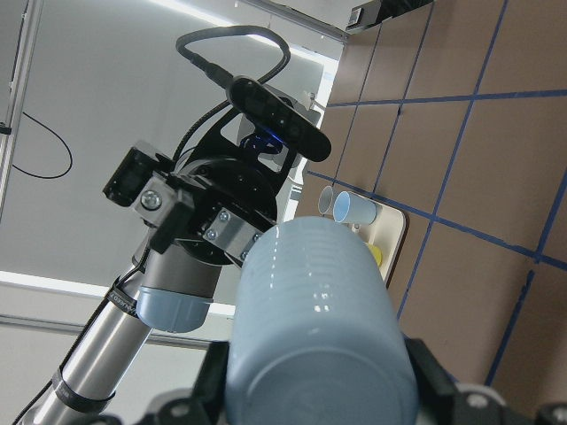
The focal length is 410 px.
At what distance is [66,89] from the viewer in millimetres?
1531

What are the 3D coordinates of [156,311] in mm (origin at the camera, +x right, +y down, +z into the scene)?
(-123, 94, 394)

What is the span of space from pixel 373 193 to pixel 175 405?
0.961 meters

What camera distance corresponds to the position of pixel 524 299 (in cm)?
59.1

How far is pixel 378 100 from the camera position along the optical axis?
111.4 cm

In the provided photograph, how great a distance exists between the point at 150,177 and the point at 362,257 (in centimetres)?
13.5

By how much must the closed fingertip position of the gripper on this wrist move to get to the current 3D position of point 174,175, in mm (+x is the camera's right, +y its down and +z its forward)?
(-74, -79, 74)

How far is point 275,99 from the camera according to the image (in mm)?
268

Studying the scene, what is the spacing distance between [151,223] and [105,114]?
61.52 inches

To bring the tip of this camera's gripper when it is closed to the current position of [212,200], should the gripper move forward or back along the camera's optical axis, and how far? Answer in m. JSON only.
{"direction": "forward", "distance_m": 0.082}

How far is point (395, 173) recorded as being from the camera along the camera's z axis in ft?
3.161

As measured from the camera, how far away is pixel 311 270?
13.2cm

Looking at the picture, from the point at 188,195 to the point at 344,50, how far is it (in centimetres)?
134.0

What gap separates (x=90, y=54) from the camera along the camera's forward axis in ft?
4.983

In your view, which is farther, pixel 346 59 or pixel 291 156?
pixel 346 59

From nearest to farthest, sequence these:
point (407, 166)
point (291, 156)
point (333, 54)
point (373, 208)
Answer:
point (291, 156) < point (407, 166) < point (373, 208) < point (333, 54)

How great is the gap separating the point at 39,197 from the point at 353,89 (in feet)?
4.197

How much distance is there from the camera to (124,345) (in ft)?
1.545

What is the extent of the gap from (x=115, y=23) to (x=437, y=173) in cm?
130.8

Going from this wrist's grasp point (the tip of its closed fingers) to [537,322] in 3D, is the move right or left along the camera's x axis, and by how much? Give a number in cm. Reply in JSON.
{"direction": "right", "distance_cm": 33.5}

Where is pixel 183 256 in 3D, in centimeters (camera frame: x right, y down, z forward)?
(-9.5, 4.1, 38.8)

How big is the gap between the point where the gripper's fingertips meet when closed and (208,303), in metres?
0.273

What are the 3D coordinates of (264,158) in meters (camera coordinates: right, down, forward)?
(-0.016, -0.042, 0.316)

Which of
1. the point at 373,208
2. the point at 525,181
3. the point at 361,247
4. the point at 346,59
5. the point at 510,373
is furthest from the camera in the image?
the point at 346,59

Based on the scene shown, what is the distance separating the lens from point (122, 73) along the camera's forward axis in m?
1.569

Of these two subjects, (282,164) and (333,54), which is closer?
(282,164)

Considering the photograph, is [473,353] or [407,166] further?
[407,166]
